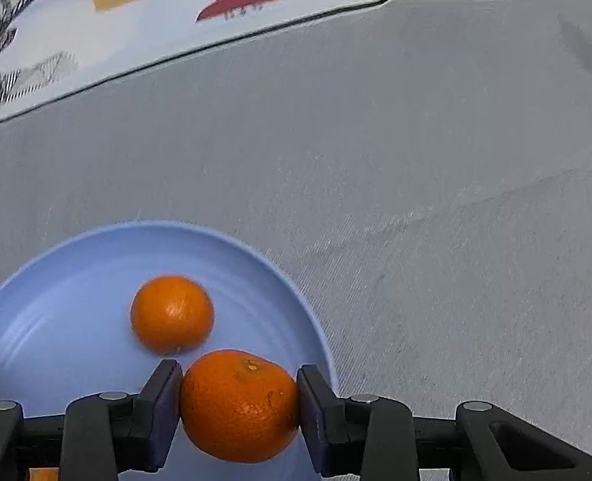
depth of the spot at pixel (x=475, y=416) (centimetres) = 8.9
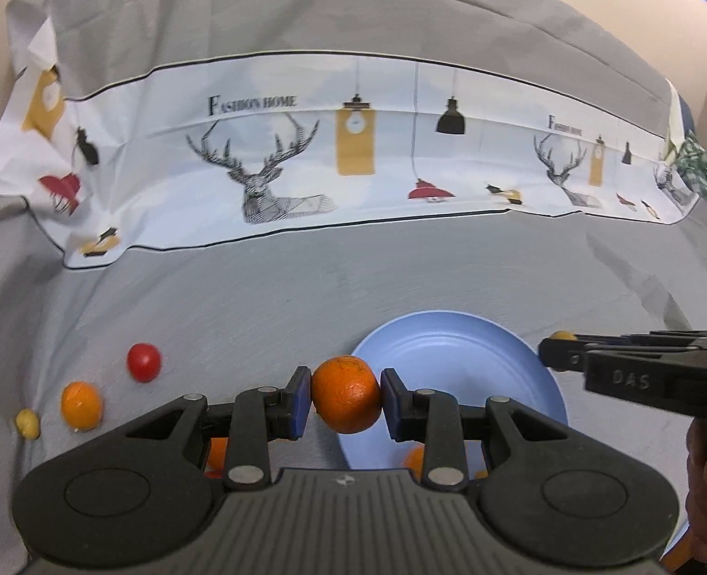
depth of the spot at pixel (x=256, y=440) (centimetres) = 7.2
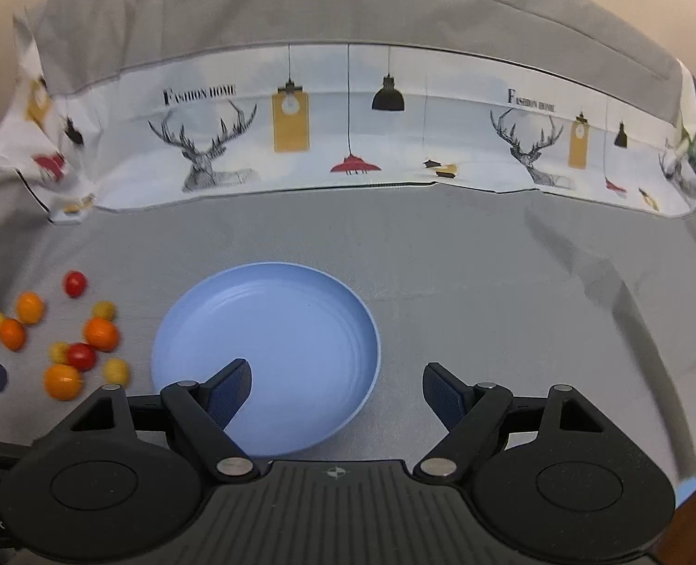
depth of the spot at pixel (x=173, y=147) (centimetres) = 53.0
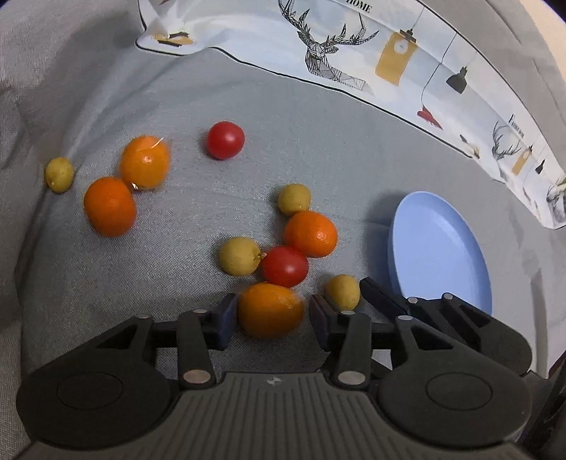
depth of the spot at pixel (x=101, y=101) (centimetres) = 19.8
